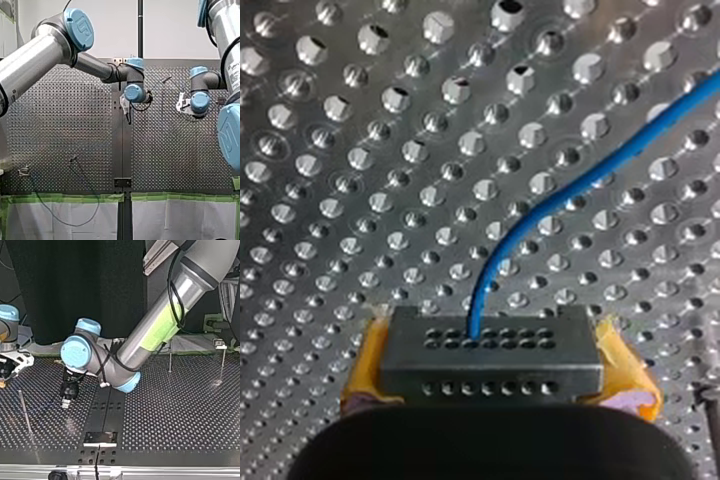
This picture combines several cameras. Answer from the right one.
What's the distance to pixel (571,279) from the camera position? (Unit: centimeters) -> approximately 24.0 centimeters
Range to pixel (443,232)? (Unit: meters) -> approximately 0.231 meters
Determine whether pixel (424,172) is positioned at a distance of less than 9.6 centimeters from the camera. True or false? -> false
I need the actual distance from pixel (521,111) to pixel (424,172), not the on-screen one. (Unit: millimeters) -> approximately 42 millimeters
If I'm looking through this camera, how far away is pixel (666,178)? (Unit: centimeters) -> approximately 20.2 centimeters
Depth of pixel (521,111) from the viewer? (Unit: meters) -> approximately 0.190 meters
